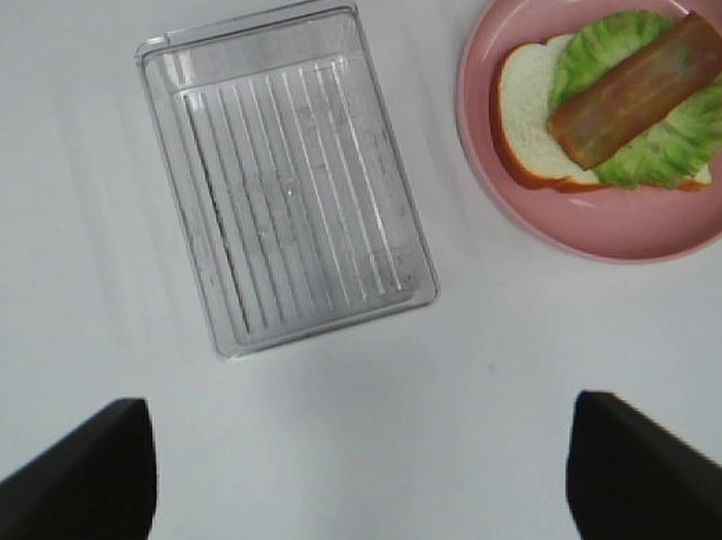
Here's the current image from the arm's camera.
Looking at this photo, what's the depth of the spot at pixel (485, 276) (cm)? Roughly 44.2 cm
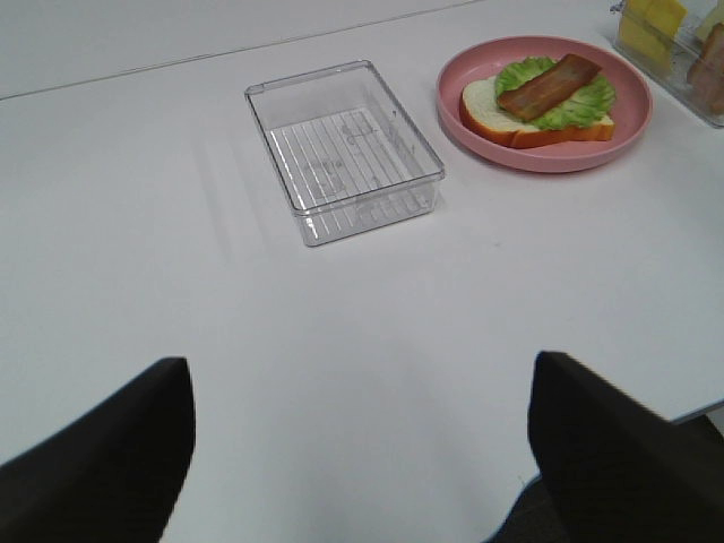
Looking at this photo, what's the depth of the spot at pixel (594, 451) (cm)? Roughly 9.4 cm
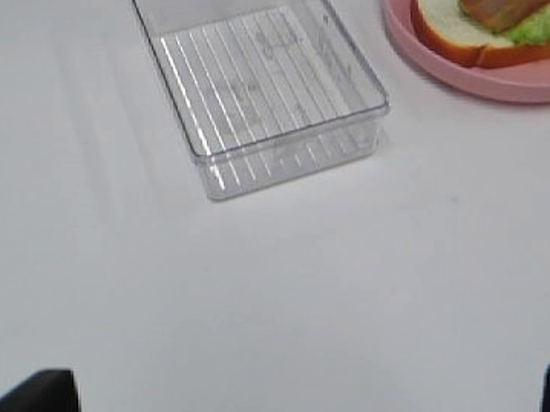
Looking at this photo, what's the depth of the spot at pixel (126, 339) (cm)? Roughly 44.2 cm
